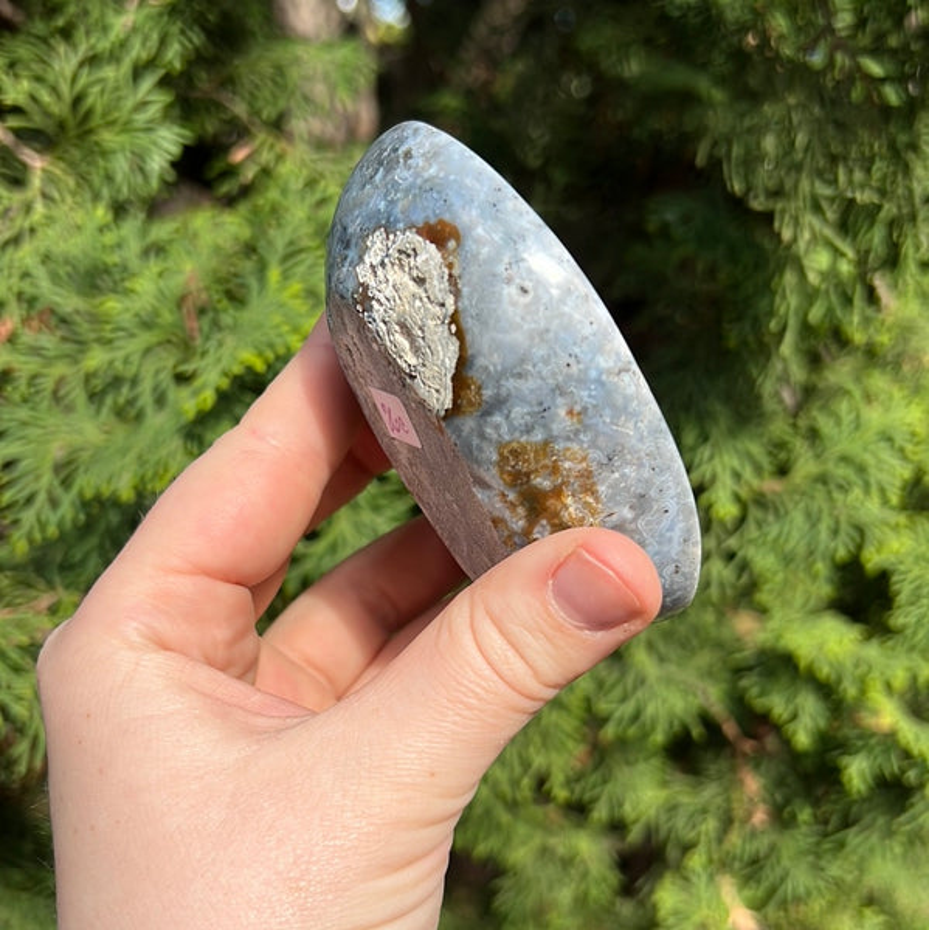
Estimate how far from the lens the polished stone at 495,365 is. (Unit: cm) I'd estimate 23.2 cm.
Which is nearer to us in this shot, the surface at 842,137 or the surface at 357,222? That would be the surface at 357,222.
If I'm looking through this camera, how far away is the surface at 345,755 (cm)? Depth: 23.7 cm.
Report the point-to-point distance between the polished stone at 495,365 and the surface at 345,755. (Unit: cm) approx 6.7 cm
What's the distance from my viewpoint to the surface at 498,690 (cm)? I'd estimate 24.0 cm.
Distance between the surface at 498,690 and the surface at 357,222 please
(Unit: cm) Approximately 8.4 cm.
